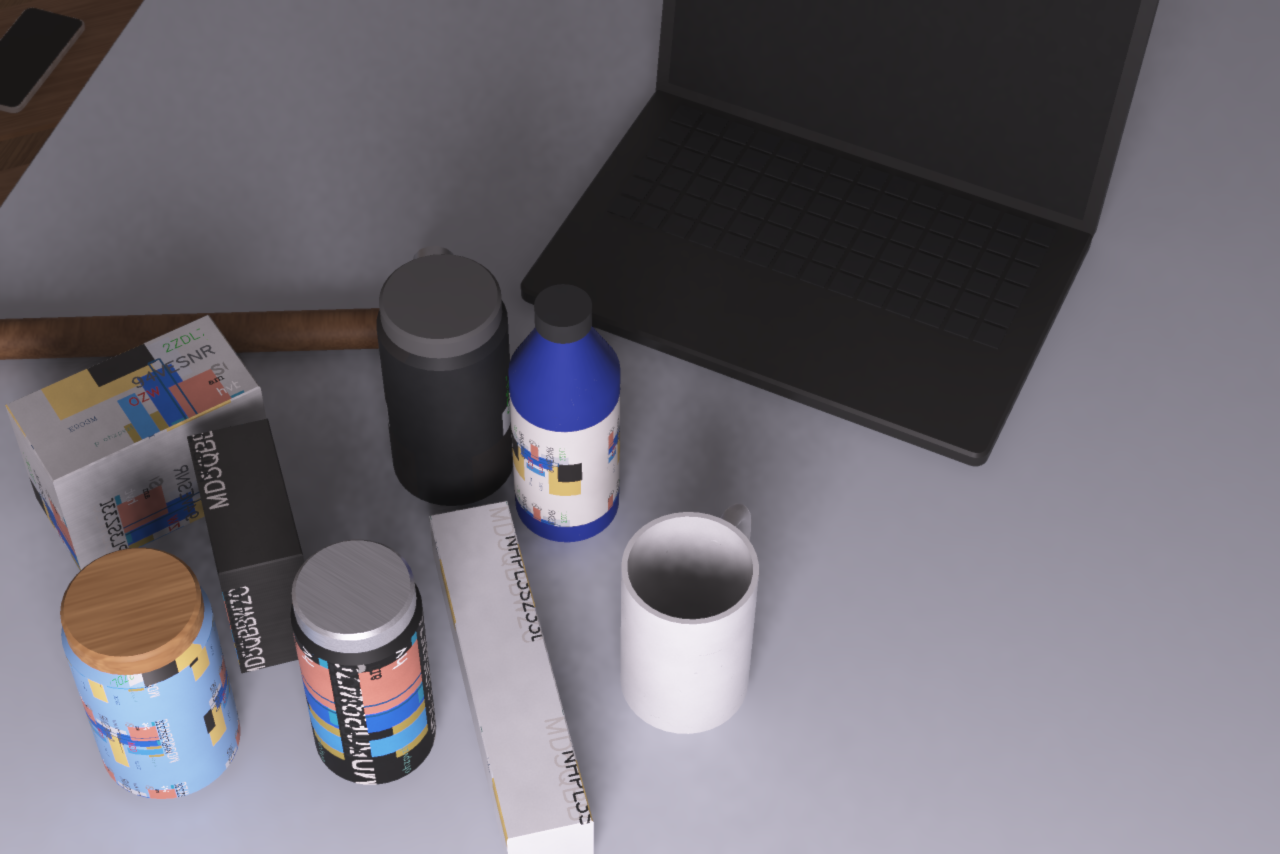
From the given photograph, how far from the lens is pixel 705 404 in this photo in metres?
1.30

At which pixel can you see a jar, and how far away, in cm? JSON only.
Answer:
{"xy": [446, 378], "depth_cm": 115.6}

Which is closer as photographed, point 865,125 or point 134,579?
point 134,579

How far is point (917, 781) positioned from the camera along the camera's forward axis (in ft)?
3.74

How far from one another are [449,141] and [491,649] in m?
0.43

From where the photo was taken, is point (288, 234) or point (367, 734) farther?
point (288, 234)

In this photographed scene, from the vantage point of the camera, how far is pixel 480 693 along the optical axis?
112.7 cm

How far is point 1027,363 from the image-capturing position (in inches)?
51.51

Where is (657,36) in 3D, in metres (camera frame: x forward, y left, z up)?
(1.510, -0.012, 0.271)

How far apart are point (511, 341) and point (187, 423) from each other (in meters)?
0.23

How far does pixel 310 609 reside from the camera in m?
1.04

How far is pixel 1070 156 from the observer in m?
1.35

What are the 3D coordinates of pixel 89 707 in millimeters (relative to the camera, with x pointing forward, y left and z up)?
(1072, 271, -138)

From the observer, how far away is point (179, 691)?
3.462 ft

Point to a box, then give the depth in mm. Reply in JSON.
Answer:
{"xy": [250, 538], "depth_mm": 1119}

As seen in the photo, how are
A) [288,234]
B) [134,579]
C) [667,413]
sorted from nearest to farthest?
[134,579] → [667,413] → [288,234]

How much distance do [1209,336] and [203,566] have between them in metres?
0.62

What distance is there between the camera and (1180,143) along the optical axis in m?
1.45

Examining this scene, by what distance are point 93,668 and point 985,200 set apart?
2.144 feet
